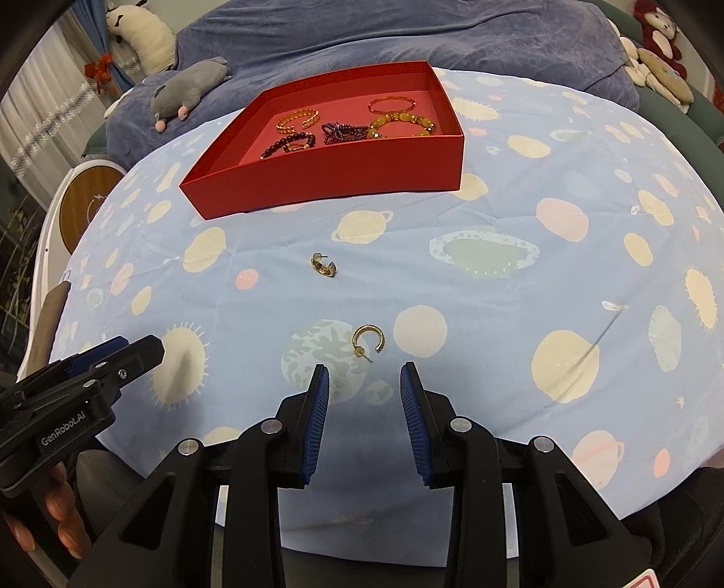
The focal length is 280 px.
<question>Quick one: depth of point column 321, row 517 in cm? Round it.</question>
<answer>11</answer>
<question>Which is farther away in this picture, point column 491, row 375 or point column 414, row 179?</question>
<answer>point column 414, row 179</answer>
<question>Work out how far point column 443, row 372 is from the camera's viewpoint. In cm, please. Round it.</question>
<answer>14</answer>
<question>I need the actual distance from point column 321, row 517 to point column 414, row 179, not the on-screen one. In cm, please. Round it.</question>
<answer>22</answer>
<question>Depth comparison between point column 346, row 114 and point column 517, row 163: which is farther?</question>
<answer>point column 346, row 114</answer>
